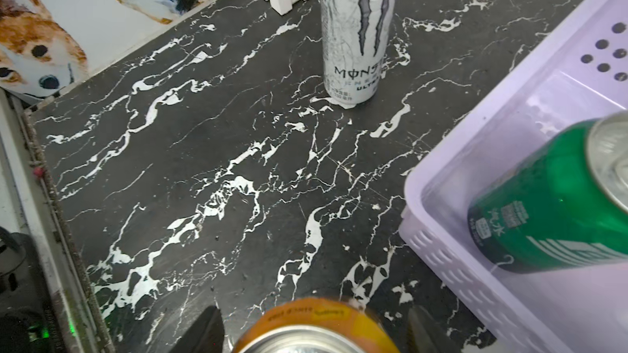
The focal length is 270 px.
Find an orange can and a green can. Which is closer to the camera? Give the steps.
Orange can: at (314, 352), depth ≈ 7.1 cm
Green can: at (601, 199), depth ≈ 11.4 cm
Depths: 7.1 < 11.4
Closer: orange can
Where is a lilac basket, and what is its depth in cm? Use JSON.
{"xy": [604, 329], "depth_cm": 18.7}
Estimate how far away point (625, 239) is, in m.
0.113
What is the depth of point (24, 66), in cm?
34.8
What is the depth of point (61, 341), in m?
0.213
